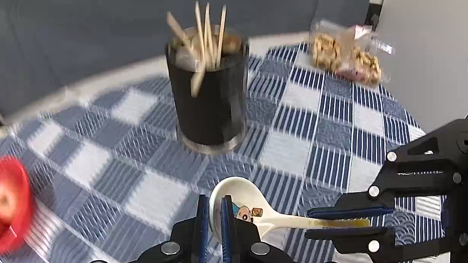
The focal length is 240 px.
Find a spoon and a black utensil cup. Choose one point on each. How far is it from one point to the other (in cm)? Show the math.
Spoon: pixel (244, 191), depth ~ 16.2 cm
Black utensil cup: pixel (210, 119), depth ~ 31.2 cm
Difference across the image ~ 7.1 cm
Depth difference = 31.2 - 16.2 = 15.0 cm
Total distance = sqrt(difference across the image**2 + depth difference**2) = sqrt(7.1**2 + 15.0**2) = 16.6 cm
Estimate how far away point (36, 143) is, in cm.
39.8
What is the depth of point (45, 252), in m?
0.268
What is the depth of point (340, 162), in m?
0.348
